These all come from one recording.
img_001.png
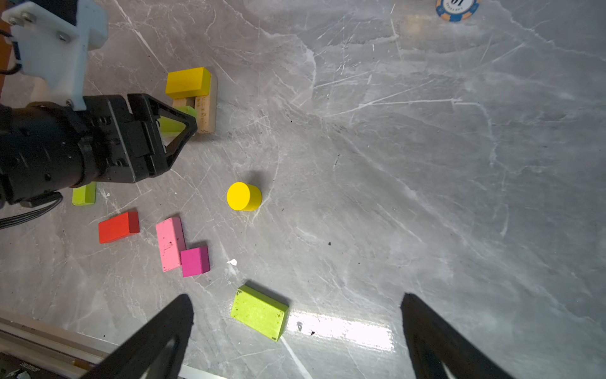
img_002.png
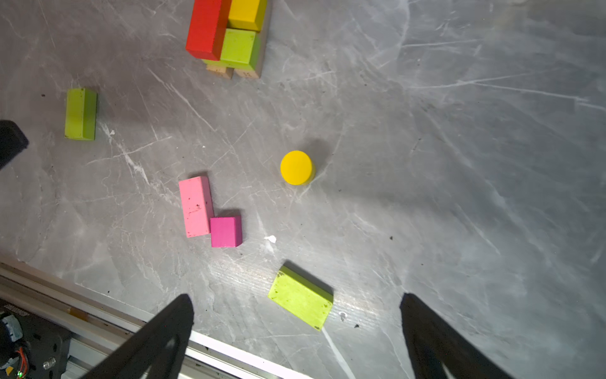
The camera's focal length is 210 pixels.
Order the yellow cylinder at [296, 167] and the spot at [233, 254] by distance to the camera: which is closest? the yellow cylinder at [296, 167]
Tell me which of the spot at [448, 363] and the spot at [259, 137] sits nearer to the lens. the spot at [448, 363]
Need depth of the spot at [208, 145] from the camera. 24.9 centimetres
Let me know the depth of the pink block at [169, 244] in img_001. 27.6 centimetres
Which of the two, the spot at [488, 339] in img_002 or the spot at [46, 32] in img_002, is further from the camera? the spot at [46, 32] in img_002
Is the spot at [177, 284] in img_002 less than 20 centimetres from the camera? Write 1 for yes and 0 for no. 0
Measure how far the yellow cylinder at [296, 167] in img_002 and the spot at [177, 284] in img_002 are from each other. 20.0 centimetres
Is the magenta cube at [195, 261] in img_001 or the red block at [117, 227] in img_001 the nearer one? the magenta cube
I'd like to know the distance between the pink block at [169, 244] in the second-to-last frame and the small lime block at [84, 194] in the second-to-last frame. 19.2 centimetres
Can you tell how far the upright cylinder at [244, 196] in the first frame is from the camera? 23.7 centimetres
